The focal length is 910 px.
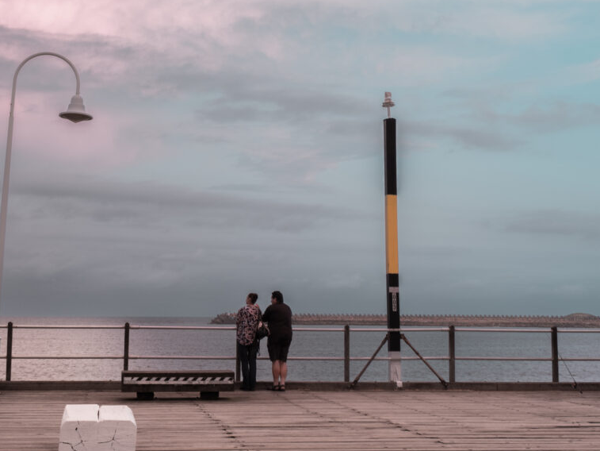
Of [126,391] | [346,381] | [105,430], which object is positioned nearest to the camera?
[105,430]

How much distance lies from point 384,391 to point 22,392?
6563 mm

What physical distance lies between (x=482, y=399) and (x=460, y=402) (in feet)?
2.43

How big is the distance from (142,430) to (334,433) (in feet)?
7.17

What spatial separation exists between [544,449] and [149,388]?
728 centimetres

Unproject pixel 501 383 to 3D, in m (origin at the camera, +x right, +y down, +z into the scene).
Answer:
(3.94, 3.08, 17.83)

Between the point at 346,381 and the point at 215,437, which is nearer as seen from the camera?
the point at 215,437

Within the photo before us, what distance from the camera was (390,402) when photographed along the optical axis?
14430mm

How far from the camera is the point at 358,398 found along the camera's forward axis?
1551 centimetres

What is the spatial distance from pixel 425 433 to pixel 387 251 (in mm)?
8155

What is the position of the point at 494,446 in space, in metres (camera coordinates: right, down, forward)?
(1.96, 2.21, 9.14)

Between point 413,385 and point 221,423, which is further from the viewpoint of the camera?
point 413,385

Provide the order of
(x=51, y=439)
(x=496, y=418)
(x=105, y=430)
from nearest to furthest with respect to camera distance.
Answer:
1. (x=105, y=430)
2. (x=51, y=439)
3. (x=496, y=418)

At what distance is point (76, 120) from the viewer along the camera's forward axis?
16540 millimetres

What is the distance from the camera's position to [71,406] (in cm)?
847

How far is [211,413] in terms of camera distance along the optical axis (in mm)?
12579

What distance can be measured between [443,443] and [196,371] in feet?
21.3

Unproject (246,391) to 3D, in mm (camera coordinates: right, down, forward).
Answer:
(-998, 3073, 16808)

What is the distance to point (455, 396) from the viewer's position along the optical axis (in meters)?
16.0

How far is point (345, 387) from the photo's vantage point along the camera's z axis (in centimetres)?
1741

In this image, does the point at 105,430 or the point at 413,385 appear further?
the point at 413,385

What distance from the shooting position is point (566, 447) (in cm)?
917

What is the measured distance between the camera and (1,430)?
10349mm
